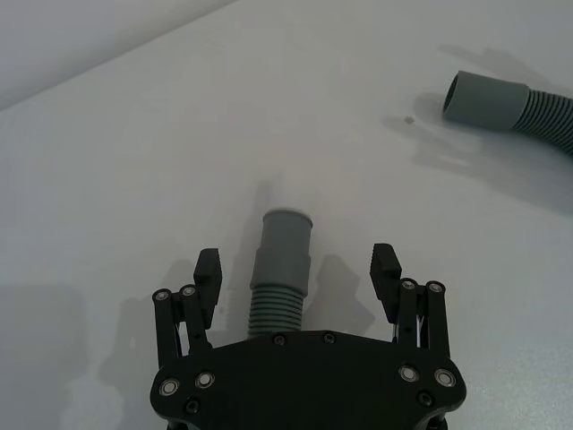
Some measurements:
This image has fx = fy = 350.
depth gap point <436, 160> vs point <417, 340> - 10.8 cm.
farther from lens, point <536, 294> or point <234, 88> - Point <234, 88>.
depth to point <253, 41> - 28.3 cm.
